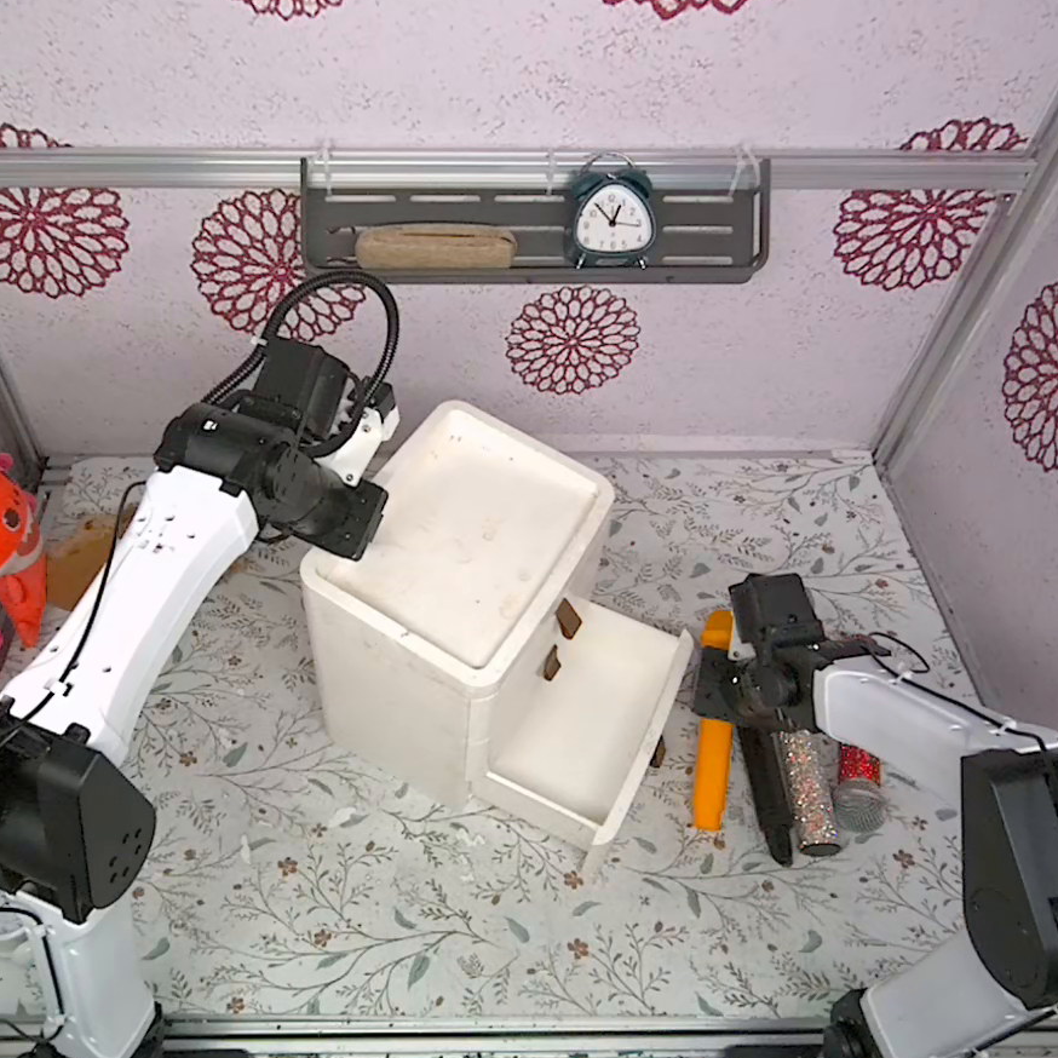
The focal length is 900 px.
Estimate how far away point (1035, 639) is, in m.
0.987
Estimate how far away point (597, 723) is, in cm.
100.6
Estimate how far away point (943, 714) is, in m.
0.564
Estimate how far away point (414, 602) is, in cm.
80.2
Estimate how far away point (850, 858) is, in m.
0.888
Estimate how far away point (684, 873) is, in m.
0.883
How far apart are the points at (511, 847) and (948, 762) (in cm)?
45.4
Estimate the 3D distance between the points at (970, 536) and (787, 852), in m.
0.504
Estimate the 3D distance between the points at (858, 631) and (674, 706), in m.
0.305
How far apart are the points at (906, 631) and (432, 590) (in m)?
0.630
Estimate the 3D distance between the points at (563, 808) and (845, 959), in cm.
29.2
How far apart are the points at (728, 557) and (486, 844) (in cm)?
49.0
